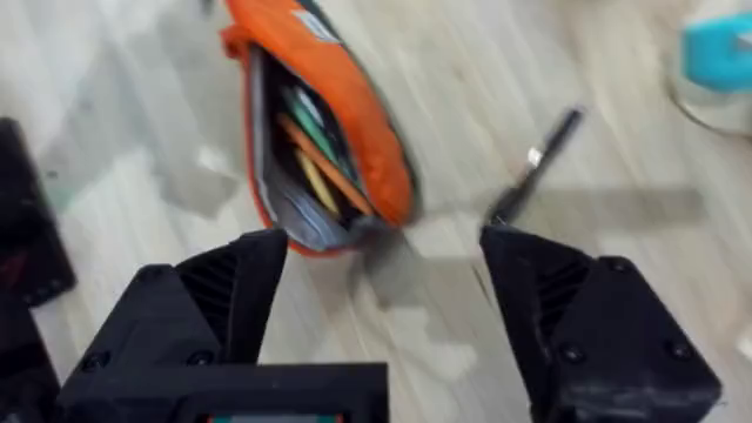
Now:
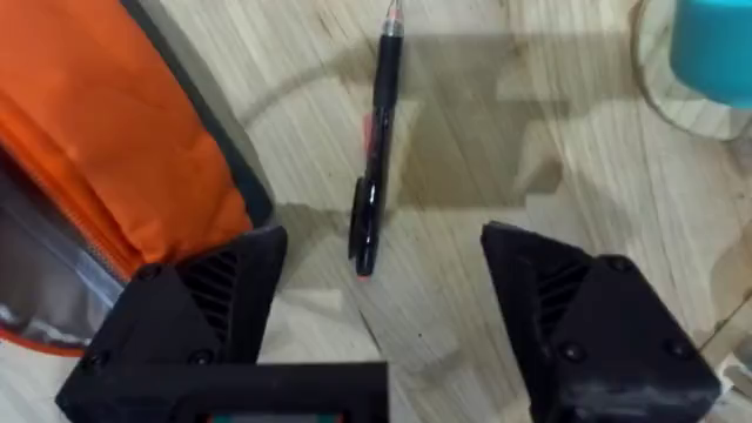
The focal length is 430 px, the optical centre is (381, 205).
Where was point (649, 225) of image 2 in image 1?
[696, 200]
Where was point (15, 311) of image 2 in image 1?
[282, 221]
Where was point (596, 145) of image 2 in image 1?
[646, 142]
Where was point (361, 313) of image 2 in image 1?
[477, 269]
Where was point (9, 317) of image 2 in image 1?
[281, 222]
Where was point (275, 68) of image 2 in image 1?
[428, 101]
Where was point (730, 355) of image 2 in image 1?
out of view
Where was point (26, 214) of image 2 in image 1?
[283, 178]
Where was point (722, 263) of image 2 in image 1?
out of view
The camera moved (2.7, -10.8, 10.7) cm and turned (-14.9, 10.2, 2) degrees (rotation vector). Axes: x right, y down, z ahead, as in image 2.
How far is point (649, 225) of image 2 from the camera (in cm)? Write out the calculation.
Match in image 1: (696, 200)
Lens distortion: small
With the camera's turn undone = (696, 200) rotated by (14.9, -10.2, -2) degrees = (598, 82)
Shift in y = 82 - 225 = -143 px
Pixels from centre = 82 - 205 = -123 px
Depth = (focal length × move down - pixels from centre × move ahead) / shift = (430 × (-10.8) - (-123) × 10.7) / (-143) = (-4644 - (-1316.1)) / (-143) = -3327.9 / (-143) = 23.3 cm
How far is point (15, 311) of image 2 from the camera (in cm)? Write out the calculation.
Match in image 1: (282, 221)
Lens distortion: small
With the camera's turn undone = (282, 221) rotated by (14.9, -10.2, -2) degrees = (192, 110)
Shift in y = 110 - 311 = -201 px
Pixels from centre = 110 - 205 = -95 px
Depth = (focal length × move down - pixels from centre × move ahead) / shift = (430 × (-10.8) - (-95) × 10.7) / (-201) = (-4644 - (-1016.5)) / (-201) = -3627.5 / (-201) = 18.0 cm
